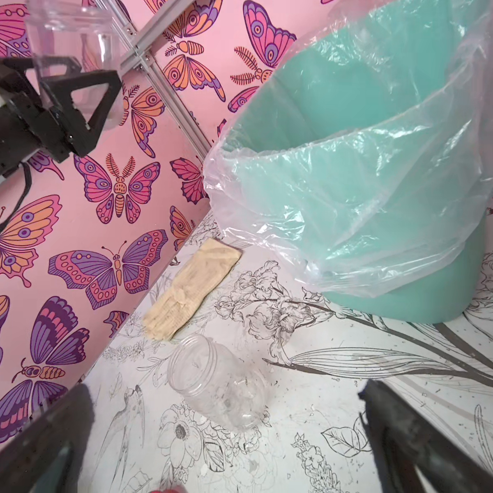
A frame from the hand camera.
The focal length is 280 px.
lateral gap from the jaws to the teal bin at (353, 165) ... 7.9 cm to the right
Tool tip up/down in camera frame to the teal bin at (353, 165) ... up
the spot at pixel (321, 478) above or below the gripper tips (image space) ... below
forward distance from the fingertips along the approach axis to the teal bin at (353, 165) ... 11.6 cm
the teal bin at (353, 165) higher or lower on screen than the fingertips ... higher
